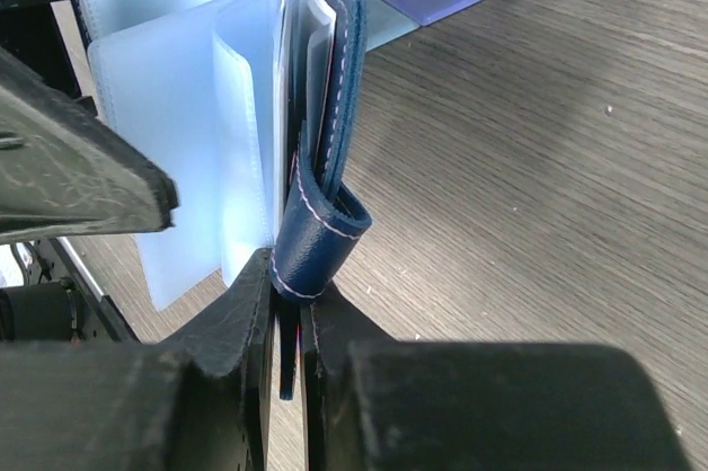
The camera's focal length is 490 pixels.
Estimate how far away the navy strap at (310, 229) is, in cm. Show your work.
True span ≈ 1.5 cm
Edge pixels: (283, 222), (356, 241)
Apparent span = √((356 - 283)² + (241 - 222)²) = 75 px
Distance = focal length · true span / apparent span = 490 · 1.5 / 75 = 9.8 cm
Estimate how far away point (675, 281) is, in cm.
17.6
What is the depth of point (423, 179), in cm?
24.1
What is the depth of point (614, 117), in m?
0.189
